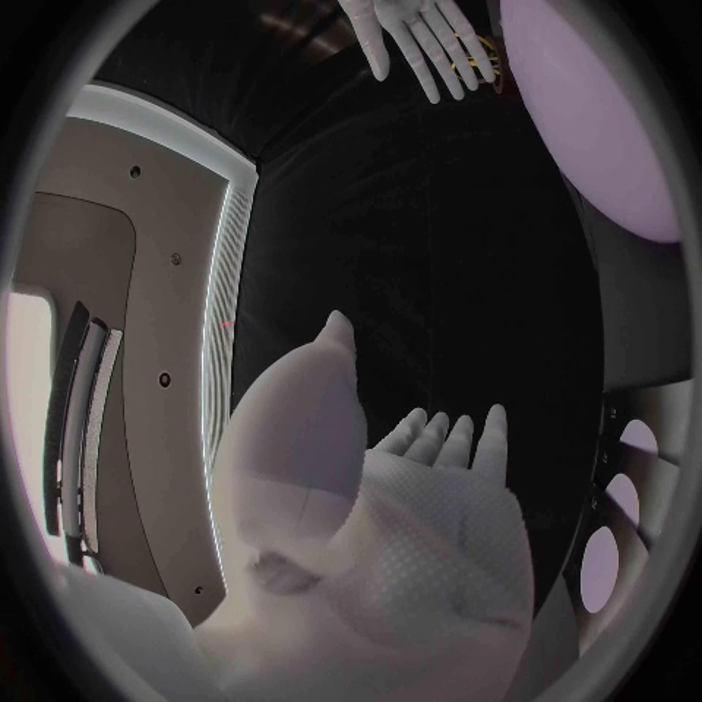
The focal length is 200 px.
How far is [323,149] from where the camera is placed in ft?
2.994

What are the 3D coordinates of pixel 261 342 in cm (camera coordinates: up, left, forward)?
(4.1, 54.1, 109.1)

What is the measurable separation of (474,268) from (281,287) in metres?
0.911

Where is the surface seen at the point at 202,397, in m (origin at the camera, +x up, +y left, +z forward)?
(-0.258, 1.064, 1.149)

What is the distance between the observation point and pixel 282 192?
1100 millimetres

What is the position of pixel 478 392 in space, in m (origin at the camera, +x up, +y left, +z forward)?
(-0.095, -0.362, 0.499)

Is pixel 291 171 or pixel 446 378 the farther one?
pixel 291 171

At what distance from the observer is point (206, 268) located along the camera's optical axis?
112.2 centimetres

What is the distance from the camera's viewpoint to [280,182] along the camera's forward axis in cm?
113.8

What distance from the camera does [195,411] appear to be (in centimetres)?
110.2

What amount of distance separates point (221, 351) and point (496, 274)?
1570mm

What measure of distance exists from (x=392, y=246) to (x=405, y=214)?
11.2 cm

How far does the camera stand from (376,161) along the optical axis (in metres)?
0.721

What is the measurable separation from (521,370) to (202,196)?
1.877 meters

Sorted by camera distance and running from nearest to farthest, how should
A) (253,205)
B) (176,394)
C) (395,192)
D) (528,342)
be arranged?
(528,342)
(395,192)
(176,394)
(253,205)

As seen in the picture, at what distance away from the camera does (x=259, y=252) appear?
1187 mm

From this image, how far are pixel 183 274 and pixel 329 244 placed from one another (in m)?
1.019

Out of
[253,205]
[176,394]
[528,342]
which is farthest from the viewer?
[253,205]

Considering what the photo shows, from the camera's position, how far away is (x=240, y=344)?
4.070 ft

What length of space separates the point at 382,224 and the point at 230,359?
1.254 metres

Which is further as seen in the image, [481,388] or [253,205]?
[253,205]

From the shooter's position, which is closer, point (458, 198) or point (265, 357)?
point (458, 198)

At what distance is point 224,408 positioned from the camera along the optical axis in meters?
1.260
